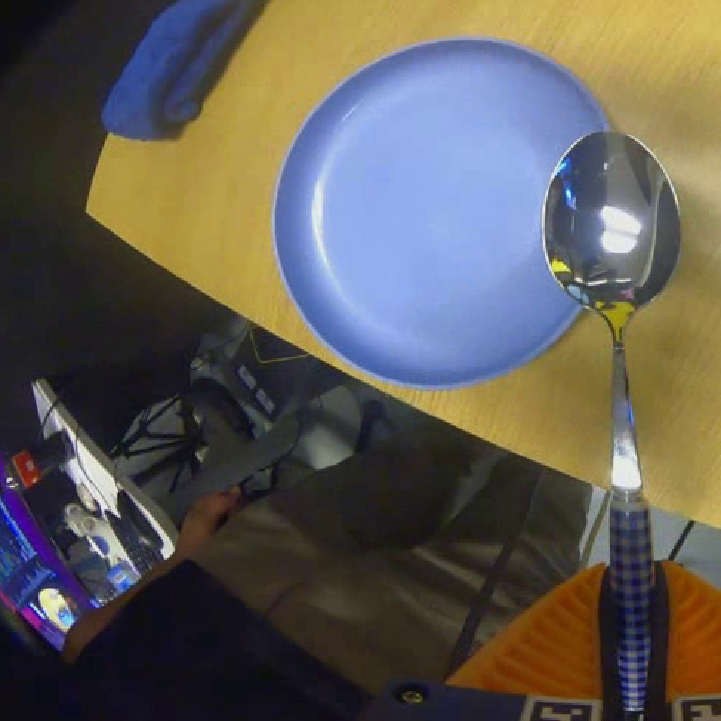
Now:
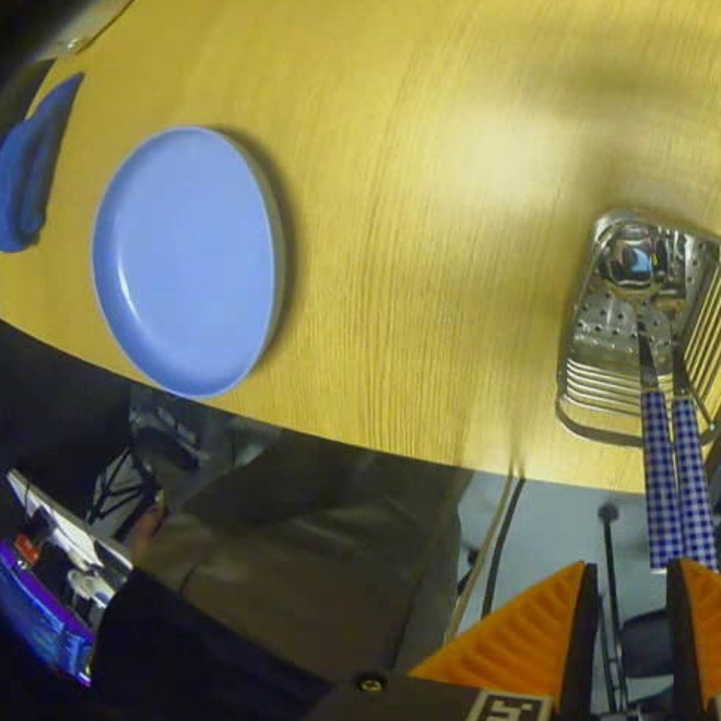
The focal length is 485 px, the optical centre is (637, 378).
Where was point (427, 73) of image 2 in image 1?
out of view
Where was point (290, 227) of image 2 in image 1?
hidden
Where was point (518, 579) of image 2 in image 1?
hidden
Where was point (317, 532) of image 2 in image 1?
[444, 557]
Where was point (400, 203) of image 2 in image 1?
out of view
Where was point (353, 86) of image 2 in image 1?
out of view
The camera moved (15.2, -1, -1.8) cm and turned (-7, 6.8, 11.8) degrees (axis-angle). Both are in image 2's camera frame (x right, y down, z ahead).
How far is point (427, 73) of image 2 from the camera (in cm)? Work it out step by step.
In image 1: out of view, so can't triangulate
Depth by eye ~ 20.6 cm
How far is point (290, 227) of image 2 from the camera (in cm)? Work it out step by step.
In image 1: hidden, so can't triangulate
Depth by eye ~ 23.4 cm
